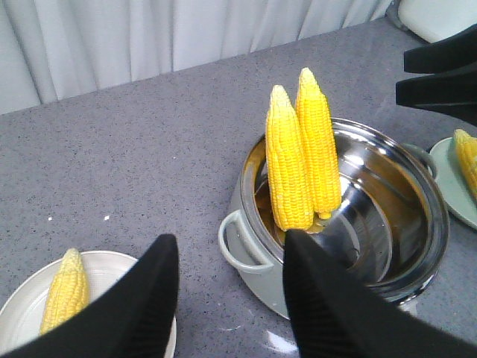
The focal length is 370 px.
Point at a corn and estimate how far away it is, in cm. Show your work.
Pixel: (68, 294)
Opposite edges: (49, 289), (89, 298)
Span in pixels = √((89 - 49)² + (298 - 289)²) = 41 px
Physical span ≈ 4.2 cm
Distance from the camera = focal length · physical span / span in pixels = 370 · 4.2 / 41 = 37.9 cm
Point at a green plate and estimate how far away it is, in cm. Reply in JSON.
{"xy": [451, 180], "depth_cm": 60.6}
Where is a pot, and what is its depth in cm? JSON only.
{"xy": [390, 223], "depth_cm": 46.3}
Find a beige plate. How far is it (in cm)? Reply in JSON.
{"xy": [105, 266], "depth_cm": 45.2}
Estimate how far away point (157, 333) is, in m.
0.087
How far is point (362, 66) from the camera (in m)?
0.784
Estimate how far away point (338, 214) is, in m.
0.521
